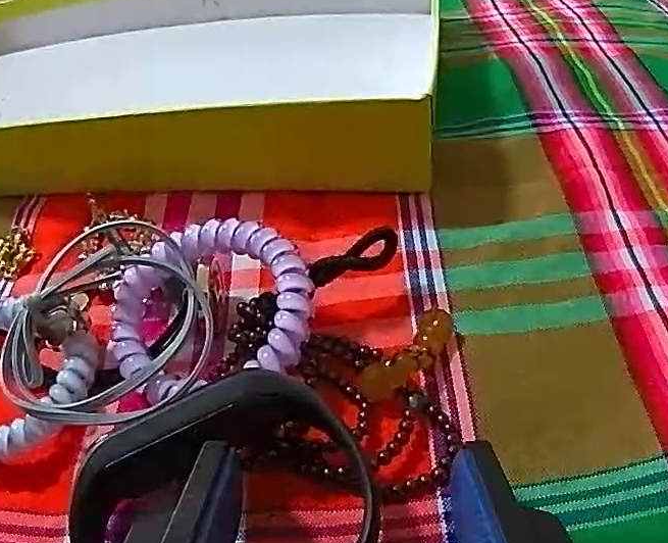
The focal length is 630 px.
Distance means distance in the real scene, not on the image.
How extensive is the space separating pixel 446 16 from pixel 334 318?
0.640 ft

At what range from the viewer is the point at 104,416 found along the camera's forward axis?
133 millimetres

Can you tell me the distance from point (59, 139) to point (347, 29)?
0.149 m

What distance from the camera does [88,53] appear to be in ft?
0.983

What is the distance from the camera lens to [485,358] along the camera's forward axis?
5.94 inches

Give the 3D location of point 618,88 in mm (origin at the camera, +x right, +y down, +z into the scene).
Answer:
(116, -76, 231)

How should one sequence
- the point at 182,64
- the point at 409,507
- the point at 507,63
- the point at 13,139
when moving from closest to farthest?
the point at 409,507 → the point at 13,139 → the point at 507,63 → the point at 182,64

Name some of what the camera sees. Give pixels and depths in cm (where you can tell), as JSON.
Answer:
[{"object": "empty yellow box", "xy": [102, 149], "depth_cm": 19.4}, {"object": "grey cord", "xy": [102, 323]}, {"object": "black band", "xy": [254, 398]}]

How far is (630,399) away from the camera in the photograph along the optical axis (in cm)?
13.7

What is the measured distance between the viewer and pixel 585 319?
156 millimetres

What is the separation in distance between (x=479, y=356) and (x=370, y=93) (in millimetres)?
125

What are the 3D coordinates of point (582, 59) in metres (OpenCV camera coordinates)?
(0.108, -0.093, 0.248)

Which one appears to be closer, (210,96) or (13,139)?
(13,139)

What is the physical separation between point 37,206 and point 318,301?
0.383 ft

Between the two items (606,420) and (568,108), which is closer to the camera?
(606,420)

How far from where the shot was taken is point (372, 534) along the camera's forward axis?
11.6cm

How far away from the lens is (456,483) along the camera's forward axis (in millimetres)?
109

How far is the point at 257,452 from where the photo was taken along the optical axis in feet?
0.448
